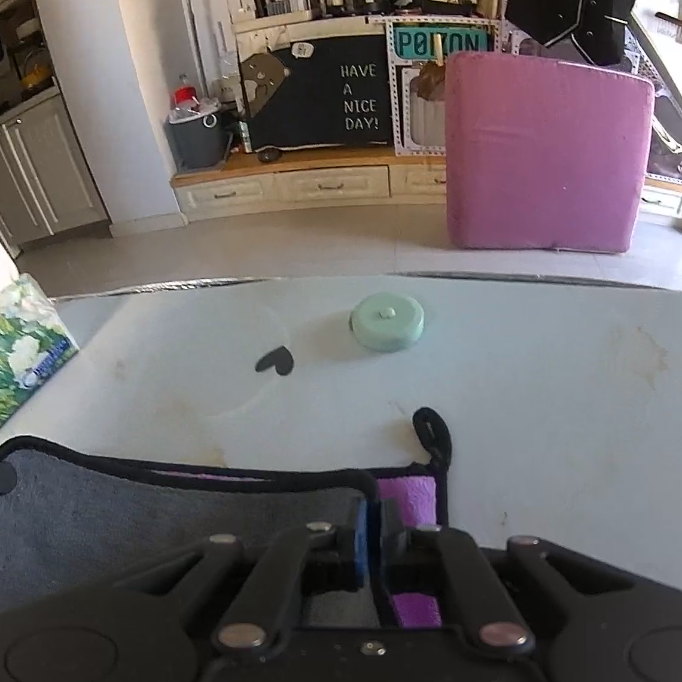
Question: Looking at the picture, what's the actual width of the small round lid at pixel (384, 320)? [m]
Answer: approx. 0.050 metres

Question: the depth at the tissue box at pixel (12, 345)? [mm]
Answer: approx. 265 millimetres

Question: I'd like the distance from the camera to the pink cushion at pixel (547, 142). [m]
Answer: approx. 1.242 metres

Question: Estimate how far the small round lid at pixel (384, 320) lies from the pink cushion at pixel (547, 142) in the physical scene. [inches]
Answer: approx. 53.6 inches

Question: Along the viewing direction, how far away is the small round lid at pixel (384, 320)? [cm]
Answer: approx. 30.1 centimetres

